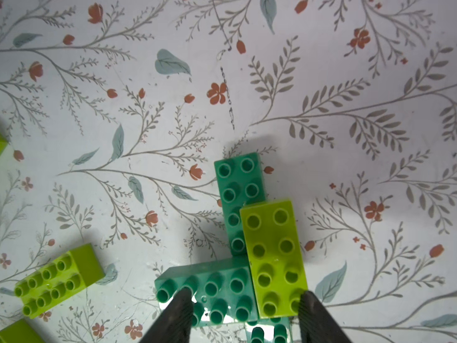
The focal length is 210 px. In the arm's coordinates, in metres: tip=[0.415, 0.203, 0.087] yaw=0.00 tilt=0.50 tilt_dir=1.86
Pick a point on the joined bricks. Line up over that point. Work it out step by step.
Joined bricks: at (272, 257)
Spot straight below the gripper: (254, 277)
Offset right in the image ~ 0.011 m
Offset up in the image ~ 0.012 m
Image right, in the arm's axes = (cos(yaw), sin(yaw)) = (cos(0.00), sin(0.00)) = (1.000, 0.000)
Image up, in the arm's axes = (-sin(yaw), cos(yaw)) = (0.000, 1.000)
Move = offset right * image right + offset up * image up = 0.011 * (1.000, 0.000) + 0.012 * (0.000, 1.000) = (0.011, 0.012) m
Goal = tip + move = (0.415, 0.203) + (0.011, 0.012) = (0.426, 0.215) m
Length of the move = sqrt(0.011**2 + 0.012**2) = 0.016 m
Already lined up (within 0.02 m)? 0.016 < 0.02, so yes
